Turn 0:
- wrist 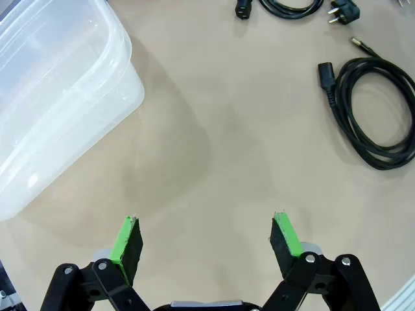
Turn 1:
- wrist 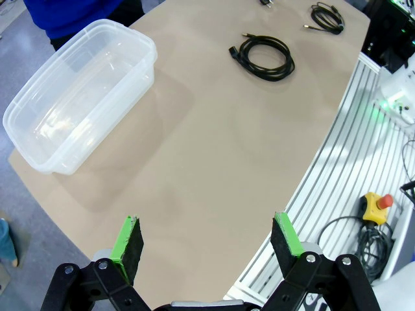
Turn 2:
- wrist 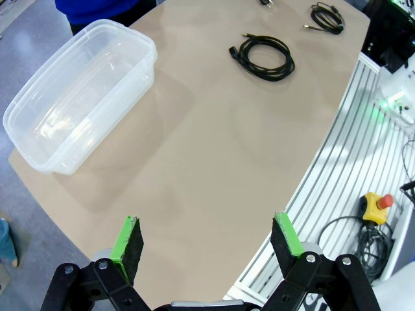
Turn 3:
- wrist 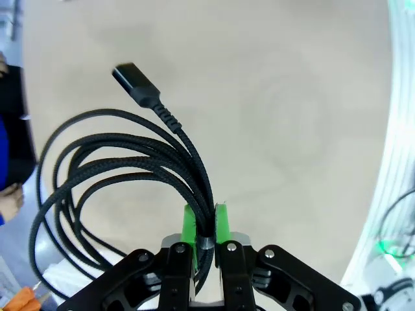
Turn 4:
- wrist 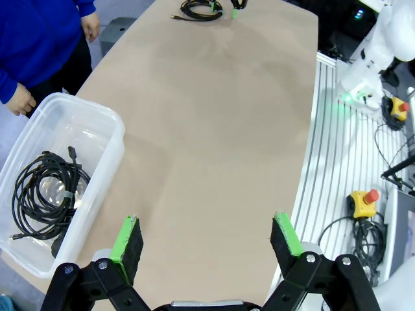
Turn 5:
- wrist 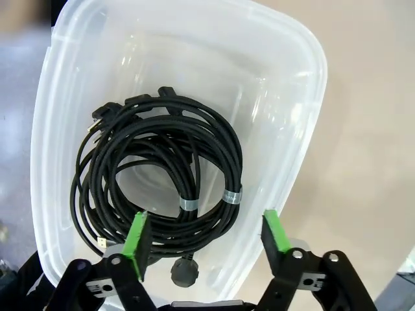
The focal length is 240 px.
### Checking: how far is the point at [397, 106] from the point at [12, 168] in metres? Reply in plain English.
2.066 metres

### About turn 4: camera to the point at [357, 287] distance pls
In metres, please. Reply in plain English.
Around 0.071 metres.

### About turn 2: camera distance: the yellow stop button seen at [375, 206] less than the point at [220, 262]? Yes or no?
no

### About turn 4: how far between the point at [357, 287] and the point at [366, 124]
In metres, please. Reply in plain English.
0.917 metres or so.

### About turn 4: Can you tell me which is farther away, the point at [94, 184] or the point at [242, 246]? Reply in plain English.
The point at [242, 246] is the farther one.

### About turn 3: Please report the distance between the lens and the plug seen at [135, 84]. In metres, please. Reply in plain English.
Roughly 0.117 metres from the viewpoint.

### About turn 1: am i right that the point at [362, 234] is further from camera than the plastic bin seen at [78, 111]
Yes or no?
yes

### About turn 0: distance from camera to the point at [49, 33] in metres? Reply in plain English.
0.245 metres or so.

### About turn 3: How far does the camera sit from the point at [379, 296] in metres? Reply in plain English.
Roughly 0.420 metres from the viewpoint.

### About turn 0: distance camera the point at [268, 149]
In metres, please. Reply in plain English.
0.241 metres.

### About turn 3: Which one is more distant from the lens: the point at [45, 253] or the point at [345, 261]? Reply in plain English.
the point at [45, 253]

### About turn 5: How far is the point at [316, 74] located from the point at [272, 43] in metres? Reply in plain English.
Approximately 0.045 metres.

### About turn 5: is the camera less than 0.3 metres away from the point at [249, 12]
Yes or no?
yes

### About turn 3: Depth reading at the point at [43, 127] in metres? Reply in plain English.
About 0.343 metres from the camera.

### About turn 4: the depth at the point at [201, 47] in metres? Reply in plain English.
Its depth is about 0.626 metres.

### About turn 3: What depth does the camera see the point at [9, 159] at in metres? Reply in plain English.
It's 0.492 metres away.

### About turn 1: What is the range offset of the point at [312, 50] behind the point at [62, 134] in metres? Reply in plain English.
0.112 metres more distance.

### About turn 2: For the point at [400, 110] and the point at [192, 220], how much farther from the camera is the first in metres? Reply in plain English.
The point at [400, 110] is farther by 0.220 metres.

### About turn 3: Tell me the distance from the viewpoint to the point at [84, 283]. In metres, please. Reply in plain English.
Around 0.303 metres.

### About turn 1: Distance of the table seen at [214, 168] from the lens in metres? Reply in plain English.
Approximately 0.462 metres.

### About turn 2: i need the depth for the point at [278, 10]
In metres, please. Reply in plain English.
Estimated at 0.622 metres.

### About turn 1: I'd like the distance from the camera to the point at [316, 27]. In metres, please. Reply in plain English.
The depth is 0.611 metres.

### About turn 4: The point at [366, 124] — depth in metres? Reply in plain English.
0.767 metres from the camera.

